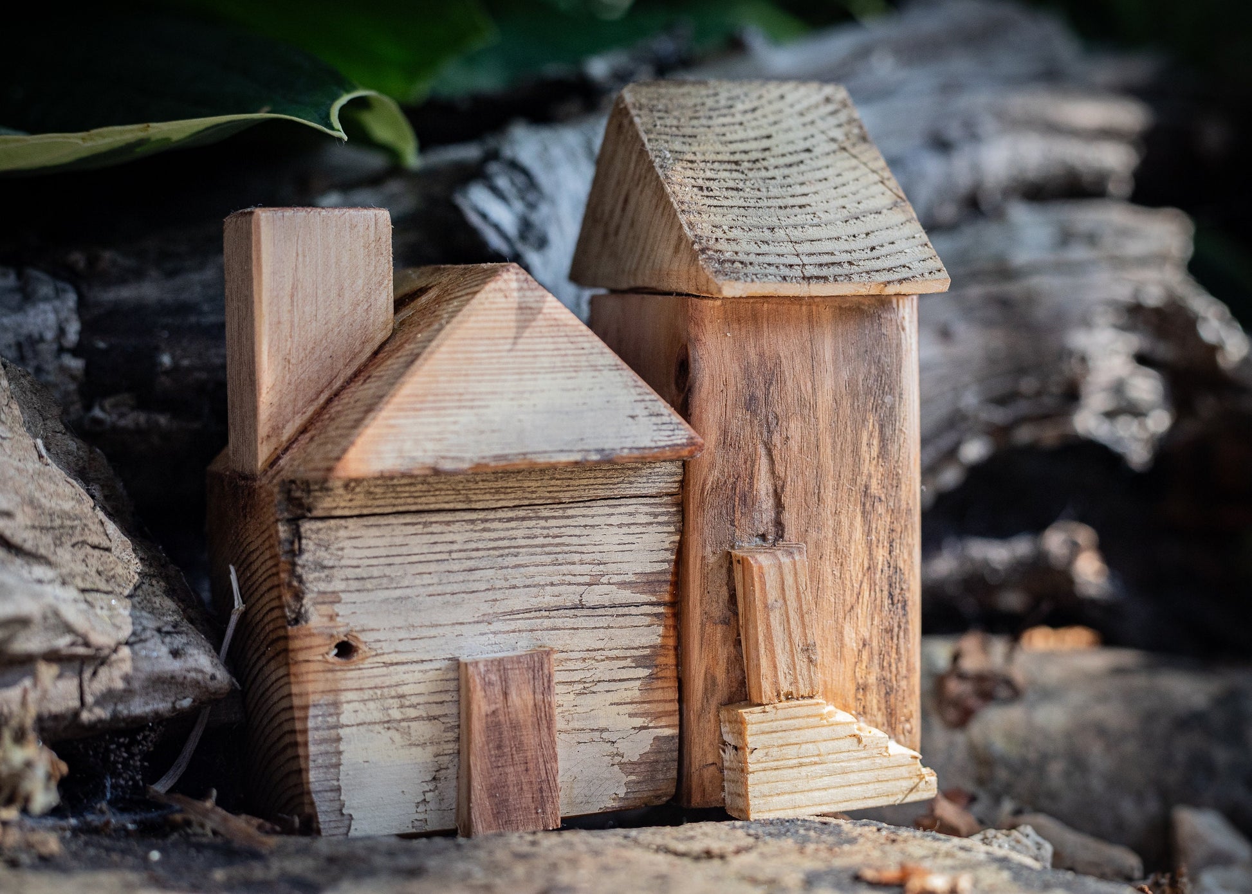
<question>Depth reading at the tall wooden house @ x=782, y=427 in centimeters? No need to be exact. Answer in JSON.</question>
<answer>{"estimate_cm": 36}</answer>
<question>What would the tall wooden house @ x=782, y=427 measure tip to tip in centimeters? No need to be exact. Answer in JSON.</question>
<answer>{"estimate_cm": 16}</answer>
<question>Say the depth of the gable roof @ x=485, y=388. [centimeters] No need to be exact. Answer in JSON.</question>
<answer>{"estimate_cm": 32}</answer>
